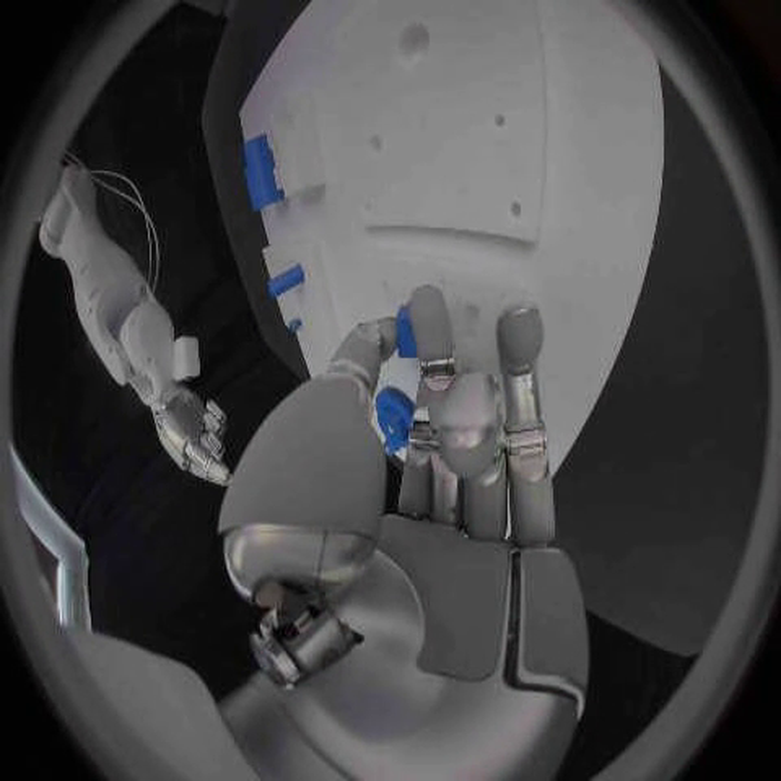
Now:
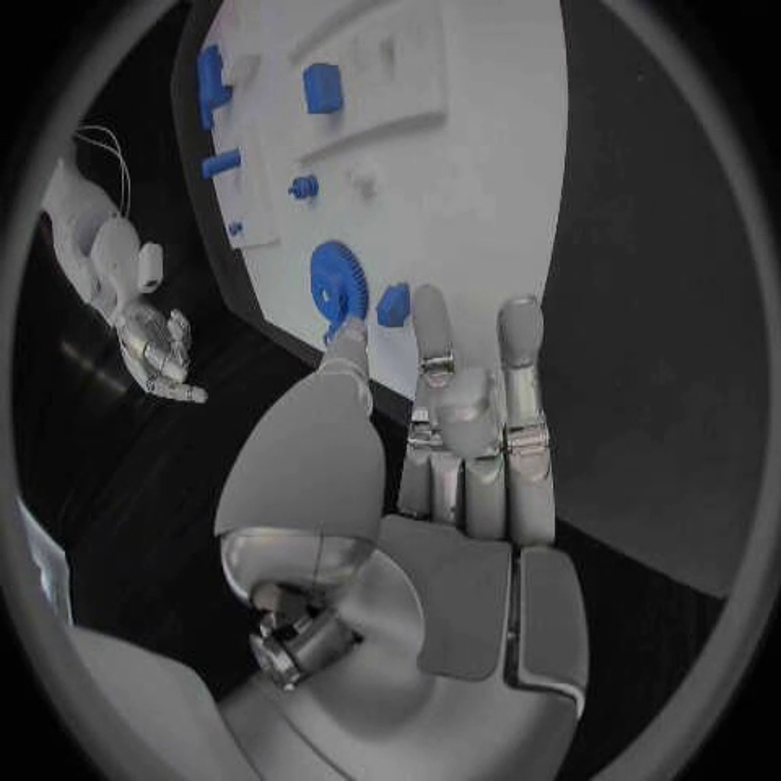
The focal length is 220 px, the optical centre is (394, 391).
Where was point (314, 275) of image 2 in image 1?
[381, 410]
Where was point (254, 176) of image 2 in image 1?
[319, 299]
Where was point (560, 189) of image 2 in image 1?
[577, 441]
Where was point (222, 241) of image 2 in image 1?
[267, 298]
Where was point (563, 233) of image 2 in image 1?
[572, 460]
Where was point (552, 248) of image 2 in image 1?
[562, 465]
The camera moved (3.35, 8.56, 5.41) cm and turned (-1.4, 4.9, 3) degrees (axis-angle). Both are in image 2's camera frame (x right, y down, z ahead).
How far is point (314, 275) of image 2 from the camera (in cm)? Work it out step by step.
Match in image 1: (381, 410)
Lens distortion: too large to triangulate
Estimated depth ≈ 16.1 cm
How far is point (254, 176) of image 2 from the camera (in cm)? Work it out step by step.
Match in image 1: (319, 299)
Lens distortion: too large to triangulate
Estimated depth ≈ 14.1 cm
